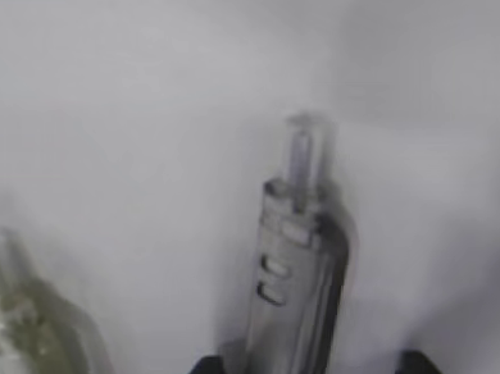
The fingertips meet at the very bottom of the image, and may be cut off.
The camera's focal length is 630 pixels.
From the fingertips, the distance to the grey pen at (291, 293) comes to 2.5 cm.
